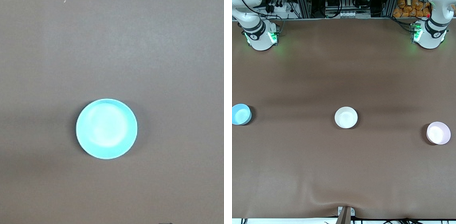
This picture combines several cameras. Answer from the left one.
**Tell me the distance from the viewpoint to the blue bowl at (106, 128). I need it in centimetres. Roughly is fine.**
63 centimetres

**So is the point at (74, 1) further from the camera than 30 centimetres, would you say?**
Yes

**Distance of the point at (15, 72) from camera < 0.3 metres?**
No

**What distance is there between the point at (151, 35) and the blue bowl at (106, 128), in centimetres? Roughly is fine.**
21 centimetres

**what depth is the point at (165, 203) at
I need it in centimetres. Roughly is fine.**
67 centimetres

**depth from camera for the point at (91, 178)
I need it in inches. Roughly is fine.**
26 inches

